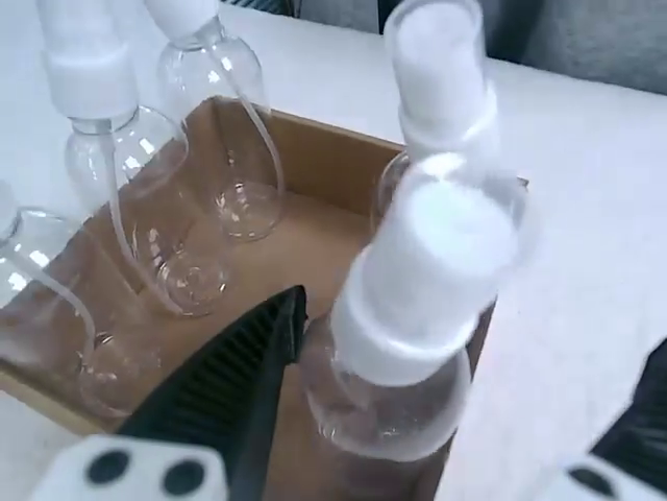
Query: Please give distance of the spot at x=207, y=410 from the spot at x=186, y=308. Use inches.
Result: 5.3 inches.
Query: How far is the spot at x=238, y=297 from where the picture was taken (inches)?
Result: 8.7 inches.
Query: Okay, how far behind the spot at x=189, y=480 does the spot at x=55, y=434 sit (inches)?
Result: 4.5 inches.
Query: From the camera, how far is the spot at x=539, y=260 (inches)?
Result: 8.9 inches.
Query: What distance is there between the spot at x=539, y=260 and the spot at x=189, y=480 (inches)?
Result: 7.7 inches.
Query: Need the farther of the spot at x=186, y=308 and the spot at x=228, y=444 from the camera.
Result: The spot at x=186, y=308.
Query: I need to know: is the spot at x=207, y=410 over 1.5 inches from the camera?
Result: Yes.
Query: What distance separates the spot at x=228, y=444 from the spot at x=55, y=434 (inches)?
Result: 5.7 inches.
